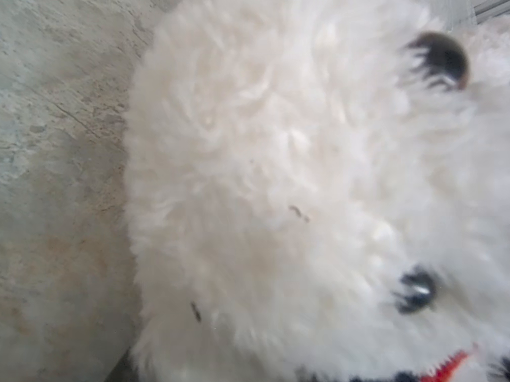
Move the jaws to point at the dark bead eye at <445, 61>: how far each way? Spell it out.
Fifty-seven millimetres to the right, then seventy-two millimetres up.
What translation, sideways and vertical only, points the jaws at the teddy bear at <374, 211>? Spell it out.
Thirty-six millimetres to the right, then forty-five millimetres up.
How far forward, along the gripper's axis, is the dark bead eye at <445, 61> from the tips of the jaws? Spell it out.
Twenty-two millimetres.
